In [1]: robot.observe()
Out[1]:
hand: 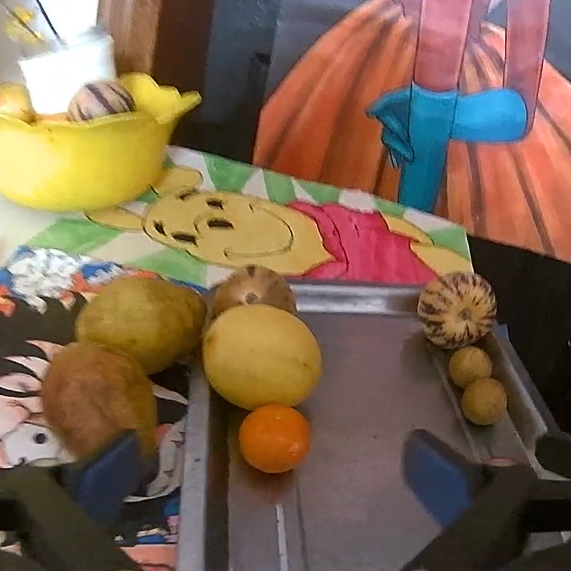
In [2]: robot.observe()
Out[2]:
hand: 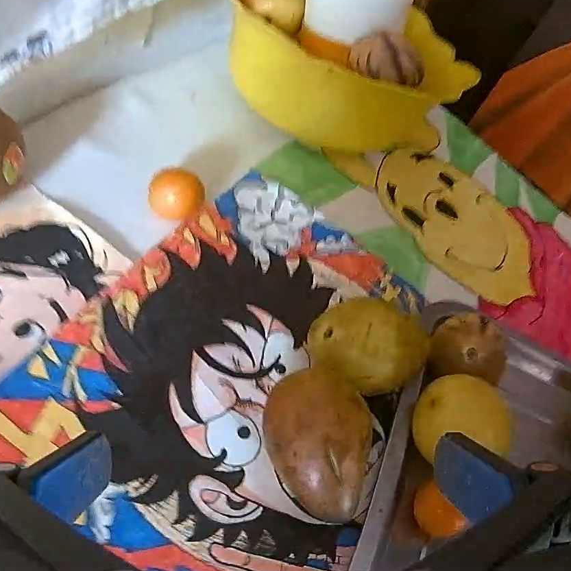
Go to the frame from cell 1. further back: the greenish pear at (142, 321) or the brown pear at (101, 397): greenish pear
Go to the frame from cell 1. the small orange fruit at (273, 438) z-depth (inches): 9
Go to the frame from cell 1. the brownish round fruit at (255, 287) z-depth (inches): 12
